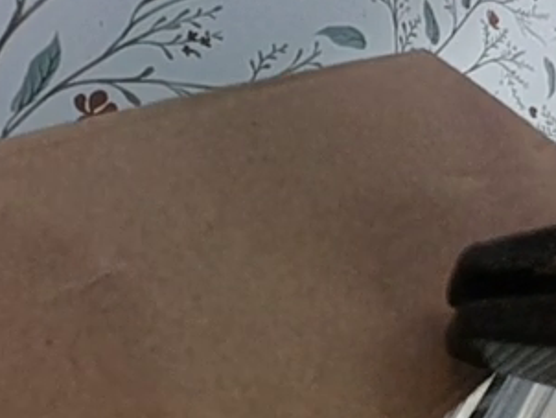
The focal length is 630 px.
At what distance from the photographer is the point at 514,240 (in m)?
0.060

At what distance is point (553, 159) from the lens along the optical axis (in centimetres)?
10.6

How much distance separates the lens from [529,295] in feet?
0.194

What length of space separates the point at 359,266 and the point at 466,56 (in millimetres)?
256

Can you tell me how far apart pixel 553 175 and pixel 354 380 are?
58mm

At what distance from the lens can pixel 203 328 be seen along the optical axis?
0.225 ft

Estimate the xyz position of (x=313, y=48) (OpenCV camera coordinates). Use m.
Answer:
(0.014, -0.064, 0.246)

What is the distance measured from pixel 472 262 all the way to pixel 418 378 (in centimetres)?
1.6

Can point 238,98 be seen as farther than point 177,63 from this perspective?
No

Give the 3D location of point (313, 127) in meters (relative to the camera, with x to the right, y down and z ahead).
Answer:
(0.006, -0.013, 0.097)

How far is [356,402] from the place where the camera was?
0.216ft

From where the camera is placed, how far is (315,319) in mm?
73

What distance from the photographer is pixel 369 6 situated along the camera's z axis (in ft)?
0.882

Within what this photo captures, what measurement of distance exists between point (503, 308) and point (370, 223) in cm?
2.8

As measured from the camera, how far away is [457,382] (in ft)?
0.230

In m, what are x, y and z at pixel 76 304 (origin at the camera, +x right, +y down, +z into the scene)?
(-0.022, 0.011, 0.067)

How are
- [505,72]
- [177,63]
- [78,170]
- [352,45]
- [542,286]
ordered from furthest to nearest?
[505,72]
[352,45]
[177,63]
[78,170]
[542,286]

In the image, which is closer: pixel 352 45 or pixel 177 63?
pixel 177 63

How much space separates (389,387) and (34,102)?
15.1 cm

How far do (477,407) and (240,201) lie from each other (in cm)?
23.9

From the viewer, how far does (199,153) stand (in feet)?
0.286

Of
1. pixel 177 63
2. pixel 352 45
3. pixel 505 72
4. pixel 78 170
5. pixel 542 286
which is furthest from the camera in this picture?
pixel 505 72
